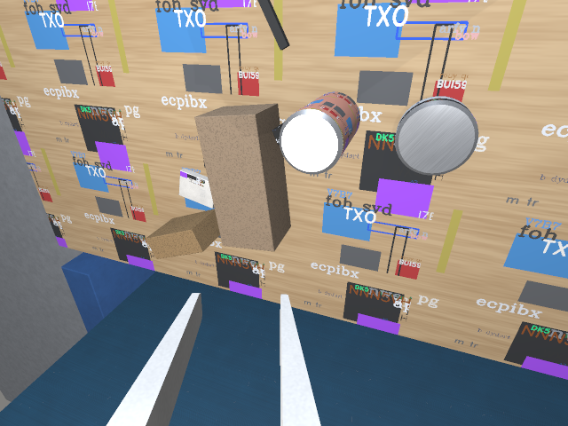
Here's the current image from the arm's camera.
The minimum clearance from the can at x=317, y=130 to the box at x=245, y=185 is 43 millimeters.
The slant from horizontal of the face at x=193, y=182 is 0°.
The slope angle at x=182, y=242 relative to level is 0°.
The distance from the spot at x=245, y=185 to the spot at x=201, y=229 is 138 millimeters.
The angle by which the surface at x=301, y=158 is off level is 0°.
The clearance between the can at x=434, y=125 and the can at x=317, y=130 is 45 millimeters.
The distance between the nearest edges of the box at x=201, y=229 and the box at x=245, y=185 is 42 millimeters.
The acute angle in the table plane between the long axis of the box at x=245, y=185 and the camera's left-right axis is 84°.
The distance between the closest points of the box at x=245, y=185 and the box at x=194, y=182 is 33 millimeters.
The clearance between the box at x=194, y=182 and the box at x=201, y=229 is 5 millimeters.
